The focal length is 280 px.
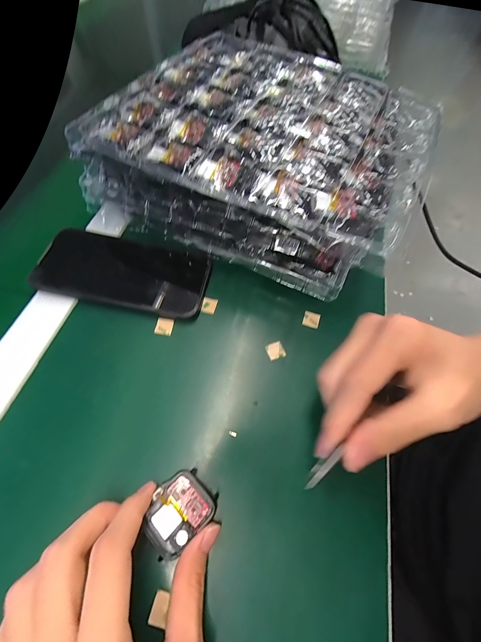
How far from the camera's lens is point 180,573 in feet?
0.544

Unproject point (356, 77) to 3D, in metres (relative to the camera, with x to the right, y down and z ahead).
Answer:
(0.129, -0.271, 0.313)

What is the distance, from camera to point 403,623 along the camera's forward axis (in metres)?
0.285

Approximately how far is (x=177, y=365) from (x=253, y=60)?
14.76 inches

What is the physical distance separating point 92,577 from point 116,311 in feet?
0.633

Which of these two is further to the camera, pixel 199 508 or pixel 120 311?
pixel 120 311

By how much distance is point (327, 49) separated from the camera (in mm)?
464

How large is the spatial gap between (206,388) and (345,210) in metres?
0.210

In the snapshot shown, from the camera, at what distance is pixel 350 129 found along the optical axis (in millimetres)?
272

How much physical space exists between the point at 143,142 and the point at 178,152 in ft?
0.099

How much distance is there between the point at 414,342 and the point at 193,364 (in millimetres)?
201

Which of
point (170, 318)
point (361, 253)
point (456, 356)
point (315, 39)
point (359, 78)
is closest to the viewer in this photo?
point (456, 356)

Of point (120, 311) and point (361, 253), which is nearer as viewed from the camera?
point (361, 253)

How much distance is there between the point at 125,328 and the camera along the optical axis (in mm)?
272

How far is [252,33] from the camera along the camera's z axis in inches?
17.52

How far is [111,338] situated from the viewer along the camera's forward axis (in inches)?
10.54

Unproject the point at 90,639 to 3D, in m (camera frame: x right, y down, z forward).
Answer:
(-0.065, 0.138, 0.122)

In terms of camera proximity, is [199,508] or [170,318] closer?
[199,508]

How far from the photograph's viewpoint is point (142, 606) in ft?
0.558

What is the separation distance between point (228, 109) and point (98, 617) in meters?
0.375

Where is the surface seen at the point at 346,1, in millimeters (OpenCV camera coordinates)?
(205, -619, 545)

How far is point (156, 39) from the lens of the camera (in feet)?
3.686

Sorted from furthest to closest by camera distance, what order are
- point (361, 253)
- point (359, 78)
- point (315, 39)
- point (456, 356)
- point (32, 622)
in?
point (315, 39)
point (359, 78)
point (361, 253)
point (456, 356)
point (32, 622)
